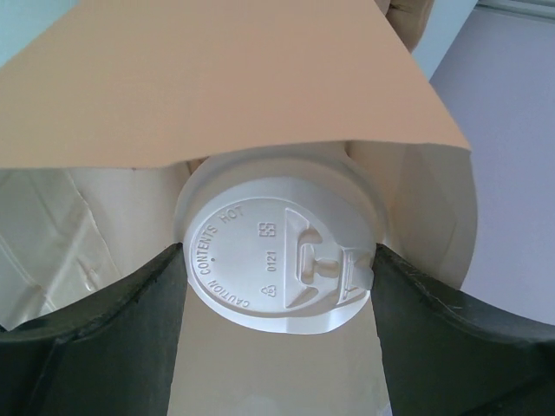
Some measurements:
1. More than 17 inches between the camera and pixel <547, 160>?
yes
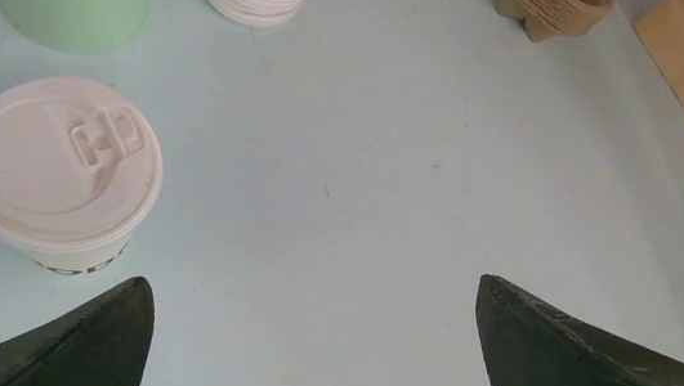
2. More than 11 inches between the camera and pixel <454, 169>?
yes
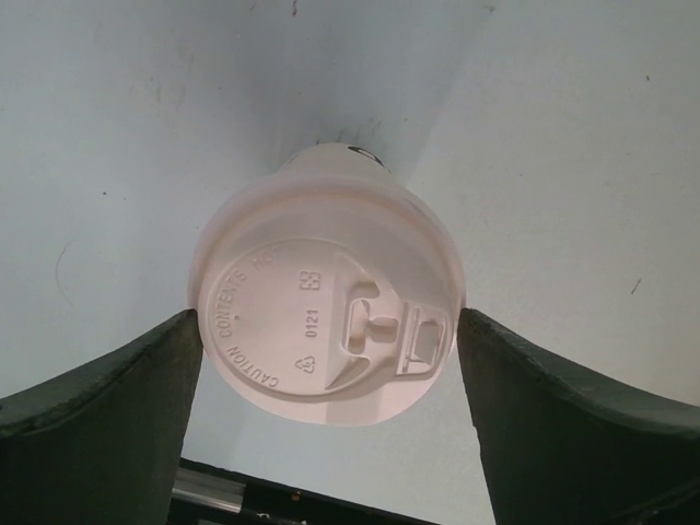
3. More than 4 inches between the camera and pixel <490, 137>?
yes
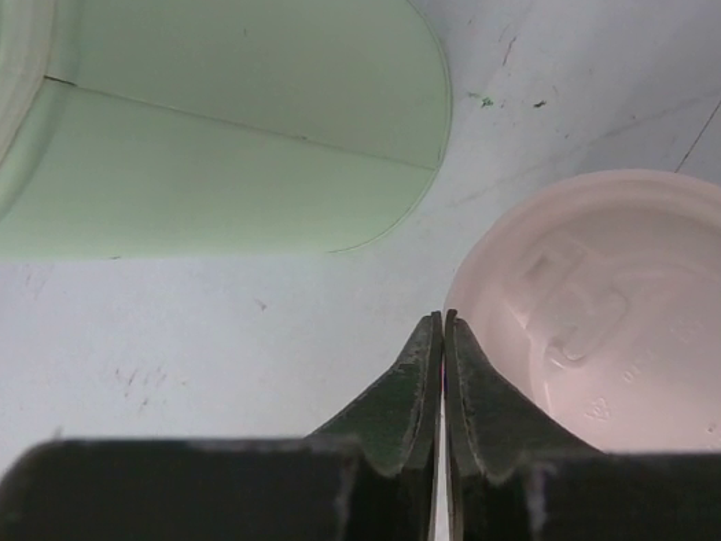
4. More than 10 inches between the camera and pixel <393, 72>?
no
